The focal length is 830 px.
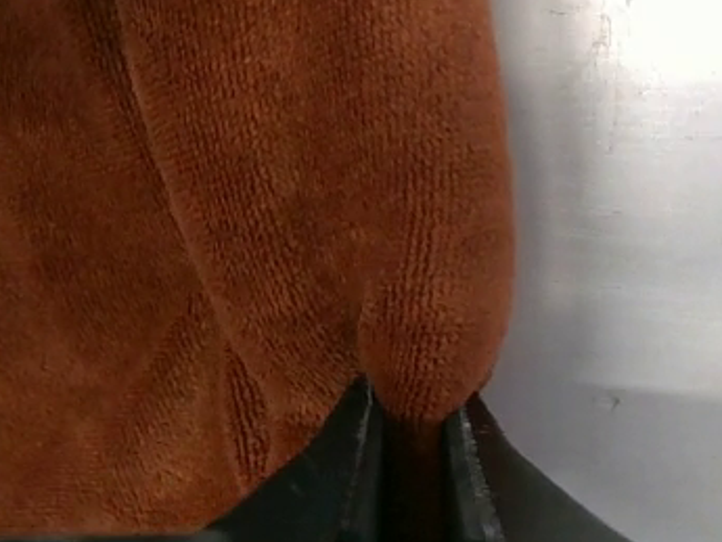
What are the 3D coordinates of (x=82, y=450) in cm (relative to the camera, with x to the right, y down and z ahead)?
(-5.7, 3.7, 17.4)

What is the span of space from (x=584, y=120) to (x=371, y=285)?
1.75 inches

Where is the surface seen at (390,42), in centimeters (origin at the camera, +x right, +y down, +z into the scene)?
(0.5, -3.5, 12.6)

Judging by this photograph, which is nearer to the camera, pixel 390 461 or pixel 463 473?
pixel 463 473

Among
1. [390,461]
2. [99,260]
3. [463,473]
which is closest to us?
[463,473]

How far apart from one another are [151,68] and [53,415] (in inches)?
3.04

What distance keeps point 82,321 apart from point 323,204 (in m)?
0.07

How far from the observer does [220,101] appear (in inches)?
5.53

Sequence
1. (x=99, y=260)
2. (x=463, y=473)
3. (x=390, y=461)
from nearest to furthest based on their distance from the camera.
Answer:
(x=463, y=473) → (x=390, y=461) → (x=99, y=260)

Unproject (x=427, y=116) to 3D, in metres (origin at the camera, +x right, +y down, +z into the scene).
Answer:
(0.010, -0.024, 0.126)

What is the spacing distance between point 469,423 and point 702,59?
0.217 feet

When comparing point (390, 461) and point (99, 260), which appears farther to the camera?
point (99, 260)

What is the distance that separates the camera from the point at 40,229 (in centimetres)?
17.0

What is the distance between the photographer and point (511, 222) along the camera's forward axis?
0.13 m

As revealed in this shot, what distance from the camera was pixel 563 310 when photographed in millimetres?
143

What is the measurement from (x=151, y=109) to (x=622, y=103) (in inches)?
3.16

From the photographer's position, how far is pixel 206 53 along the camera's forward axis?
0.14 metres

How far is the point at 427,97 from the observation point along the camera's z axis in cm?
12.6

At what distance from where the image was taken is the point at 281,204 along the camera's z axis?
14.0 cm

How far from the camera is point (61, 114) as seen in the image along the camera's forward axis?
16.5 centimetres

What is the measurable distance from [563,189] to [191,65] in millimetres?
66

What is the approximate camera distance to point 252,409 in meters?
0.16

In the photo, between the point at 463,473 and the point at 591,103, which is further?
the point at 591,103
